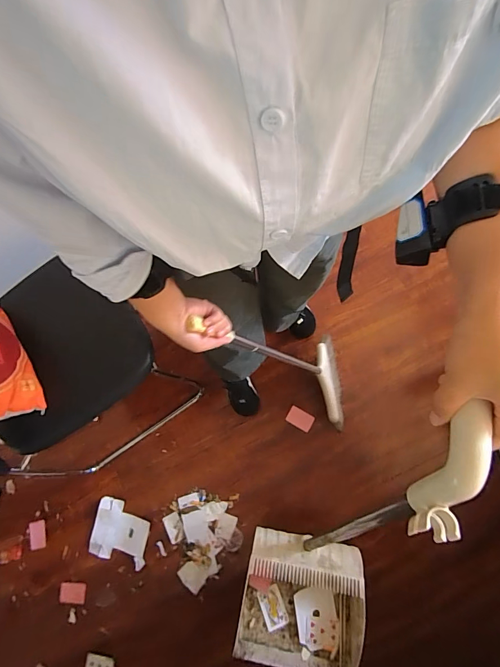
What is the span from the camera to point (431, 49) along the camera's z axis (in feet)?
0.579

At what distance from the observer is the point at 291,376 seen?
1.211 metres

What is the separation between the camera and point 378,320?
47.08 inches

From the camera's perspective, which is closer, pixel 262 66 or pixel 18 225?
pixel 262 66

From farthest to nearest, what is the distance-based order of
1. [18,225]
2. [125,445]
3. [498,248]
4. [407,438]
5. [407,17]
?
1. [125,445]
2. [407,438]
3. [18,225]
4. [498,248]
5. [407,17]

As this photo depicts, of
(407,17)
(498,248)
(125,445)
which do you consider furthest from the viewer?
(125,445)

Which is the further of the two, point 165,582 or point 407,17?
point 165,582

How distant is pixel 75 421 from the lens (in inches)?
32.66

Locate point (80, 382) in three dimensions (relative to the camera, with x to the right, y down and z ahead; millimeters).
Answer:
(-408, 117, 864)

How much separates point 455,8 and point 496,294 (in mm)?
180

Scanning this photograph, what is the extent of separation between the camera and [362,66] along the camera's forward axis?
181 mm

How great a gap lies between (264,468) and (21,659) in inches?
37.80

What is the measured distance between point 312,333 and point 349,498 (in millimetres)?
527

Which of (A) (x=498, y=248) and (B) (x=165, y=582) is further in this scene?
(B) (x=165, y=582)

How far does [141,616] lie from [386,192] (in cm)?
133.1

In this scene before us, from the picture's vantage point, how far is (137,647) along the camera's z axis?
3.486ft

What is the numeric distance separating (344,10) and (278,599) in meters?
1.082

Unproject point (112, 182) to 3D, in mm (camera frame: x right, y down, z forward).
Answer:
(-84, -92, 219)

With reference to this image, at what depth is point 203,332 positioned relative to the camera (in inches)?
20.56

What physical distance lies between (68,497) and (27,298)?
0.690 metres

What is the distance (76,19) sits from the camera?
14.5 centimetres

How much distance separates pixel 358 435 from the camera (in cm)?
113.8

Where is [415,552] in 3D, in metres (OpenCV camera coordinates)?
(0.461, 0.612, 1.000)
